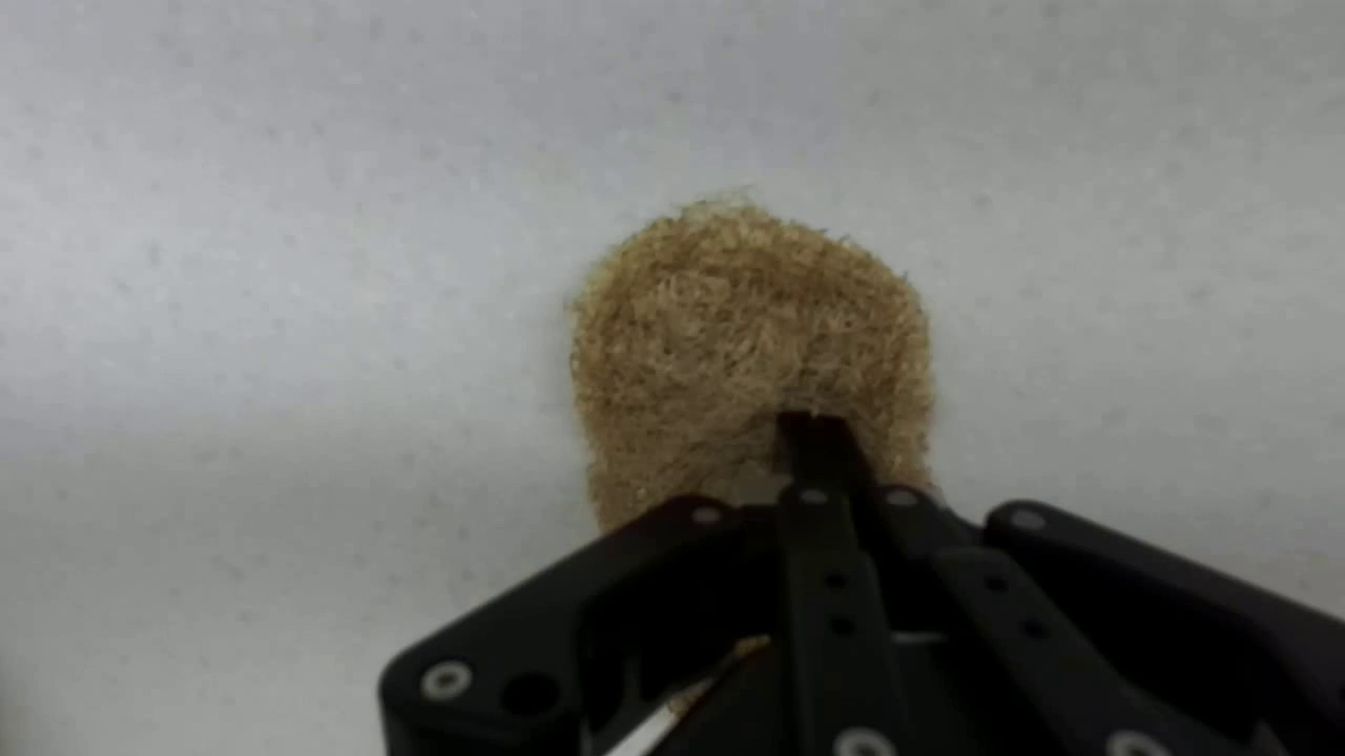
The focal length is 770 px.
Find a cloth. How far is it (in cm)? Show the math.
Pixel: (716, 345)
Edge pixels: (572, 376), (928, 330)
Size in pixels = sqrt((928 - 572)**2 + (376 - 330)**2) = 359 px
Physical size ~ 7.9 cm
Depth = focal length * physical size / size in pixels = 770 * 7.9 / 359 = 16.9 cm
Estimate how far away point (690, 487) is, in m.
0.18
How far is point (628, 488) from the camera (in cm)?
17.9
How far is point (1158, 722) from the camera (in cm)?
7.3
